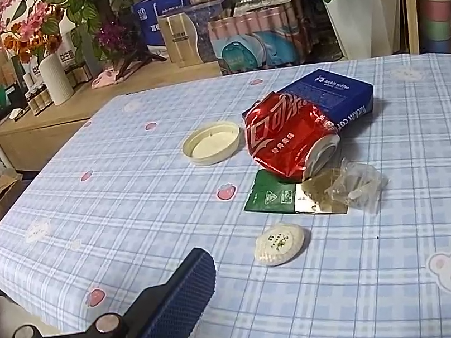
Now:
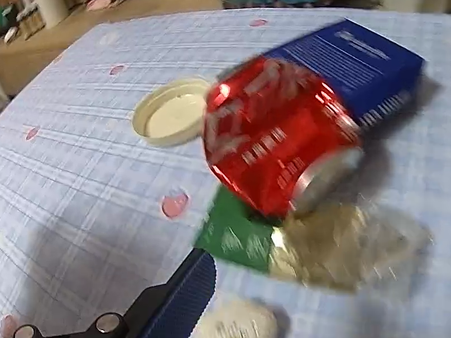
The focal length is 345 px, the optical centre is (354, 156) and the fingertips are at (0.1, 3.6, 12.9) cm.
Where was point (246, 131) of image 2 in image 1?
[272, 135]
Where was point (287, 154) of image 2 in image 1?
[298, 144]
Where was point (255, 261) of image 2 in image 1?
[287, 204]
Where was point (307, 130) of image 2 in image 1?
[307, 131]
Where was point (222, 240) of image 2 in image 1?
[265, 199]
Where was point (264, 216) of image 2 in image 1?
[289, 178]
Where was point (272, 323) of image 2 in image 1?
[302, 232]
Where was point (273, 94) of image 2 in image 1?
[285, 113]
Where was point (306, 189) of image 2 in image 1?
[311, 162]
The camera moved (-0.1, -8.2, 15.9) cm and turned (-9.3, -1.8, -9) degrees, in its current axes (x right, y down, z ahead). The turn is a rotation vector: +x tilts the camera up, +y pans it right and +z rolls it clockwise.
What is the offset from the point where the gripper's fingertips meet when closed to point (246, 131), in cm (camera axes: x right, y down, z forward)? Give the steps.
Match in image 1: (272, 135)
Lens distortion: small
Without the rotation = (272, 135) rotated by (9.3, 1.8, 9) degrees = (290, 66)
Parallax in y = 66 − 131 = -65 px
Pixels from centre = 66 − 156 = -90 px
Depth = (focal length × move down − pixels from centre × move ahead) / parallax = (345 × (-8.2) − (-90) × 15.9) / (-65) = (-2829 − (-1431)) / (-65) = -1398 / (-65) = 21.5 cm
Right of the camera ≈ -6.9 cm
Down from the camera ≈ -1.6 cm
From the fingertips = (right, down, depth) − fingertips = (-6.9, -1.6, 21.5) − (0.1, 3.6, 12.9) = (-7.0, -5.2, 8.6) cm
Is that point where the fingertips would close? no
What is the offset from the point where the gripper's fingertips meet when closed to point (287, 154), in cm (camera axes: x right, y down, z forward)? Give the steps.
Match in image 1: (298, 144)
Lens distortion: small
Without the rotation = (298, 144) rotated by (9.3, 1.8, 9) degrees = (315, 80)
Parallax in y = 80 − 154 = -74 px
Pixels from centre = 80 − 156 = -76 px
Depth = (focal length × move down − pixels from centre × move ahead) / parallax = (345 × (-8.2) − (-76) × 15.9) / (-74) = (-2829 − (-1208.4)) / (-74) = -1620.6 / (-74) = 21.9 cm
Right of the camera = (x − centre x) × depth / focal length = (287 − 354) × 21.9 / 345 = -4.3 cm
Down from the camera = (y − centre y) × depth / focal length = (154 − 156) × 21.9 / 345 = -0.1 cm
From the fingertips = (right, down, depth) − fingertips = (-4.3, -0.1, 21.9) − (0.1, 3.6, 12.9) = (-4.4, -3.7, 9.0) cm
Is that point where the fingertips would close? no
